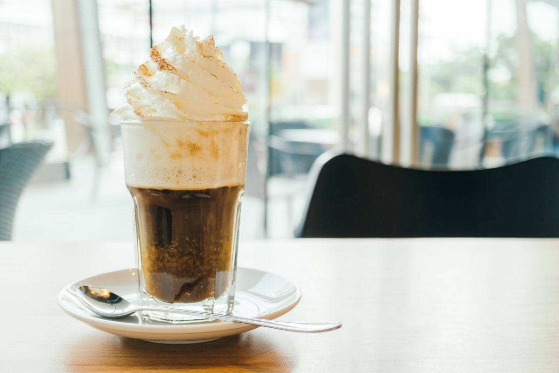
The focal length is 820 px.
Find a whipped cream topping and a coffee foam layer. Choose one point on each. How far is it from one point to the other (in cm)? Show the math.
Whipped cream topping: pixel (184, 84), depth ≈ 50.2 cm
Coffee foam layer: pixel (185, 154), depth ≈ 49.8 cm
Gap across the image ≈ 4.3 cm
Depth gap = 50.2 - 49.8 = 0.4 cm
Straight-line distance = √(gap across the image² + depth gap²) = √(4.3² + 0.4²) = 4.3 cm
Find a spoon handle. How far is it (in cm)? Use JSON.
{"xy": [254, 321], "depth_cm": 46.2}
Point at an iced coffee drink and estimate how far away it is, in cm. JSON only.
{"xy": [184, 174], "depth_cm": 50.4}
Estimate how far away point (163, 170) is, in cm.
50.4
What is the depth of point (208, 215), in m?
0.521
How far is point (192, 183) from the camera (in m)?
0.506
